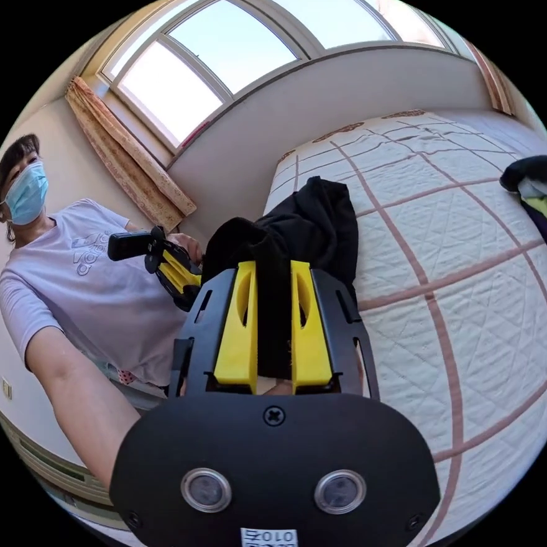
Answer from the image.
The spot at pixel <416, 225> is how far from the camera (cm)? 22 cm from the camera.
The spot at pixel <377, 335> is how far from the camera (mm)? Estimated at 171 mm.
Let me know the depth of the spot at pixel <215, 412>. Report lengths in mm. Roughly 42 mm from the viewpoint.
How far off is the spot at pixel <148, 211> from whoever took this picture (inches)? Around 52 in.
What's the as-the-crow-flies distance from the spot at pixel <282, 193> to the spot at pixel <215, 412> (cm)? Somewhere around 66 cm.
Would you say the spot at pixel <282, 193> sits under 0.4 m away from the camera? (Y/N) N
